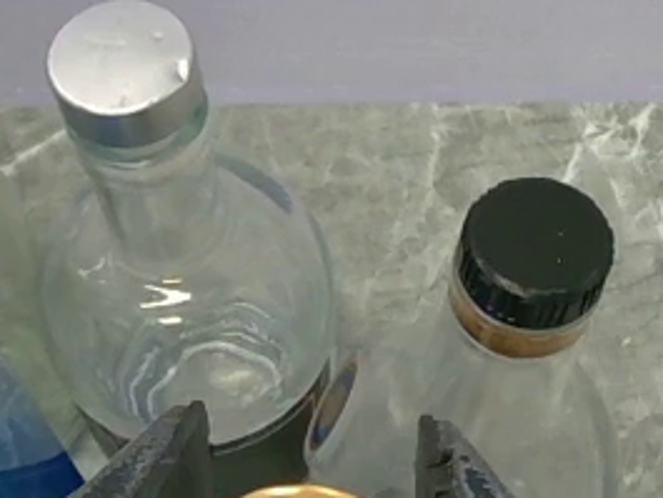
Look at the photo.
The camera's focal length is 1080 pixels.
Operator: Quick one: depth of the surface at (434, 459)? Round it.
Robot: 12 centimeters
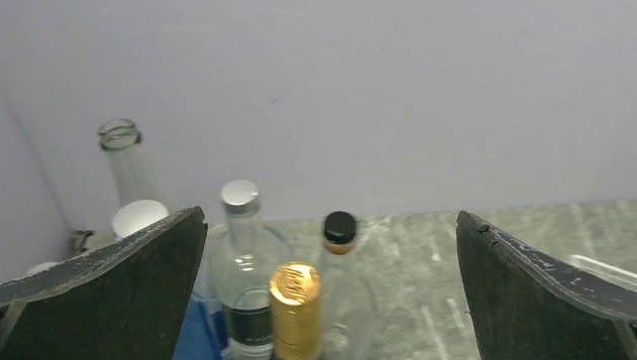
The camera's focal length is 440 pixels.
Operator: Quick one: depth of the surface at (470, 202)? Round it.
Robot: 71 centimeters
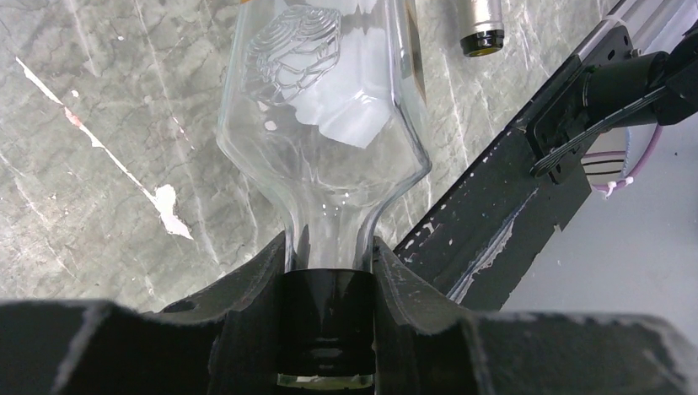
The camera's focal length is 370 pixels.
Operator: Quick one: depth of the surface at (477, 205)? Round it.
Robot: 31 centimeters
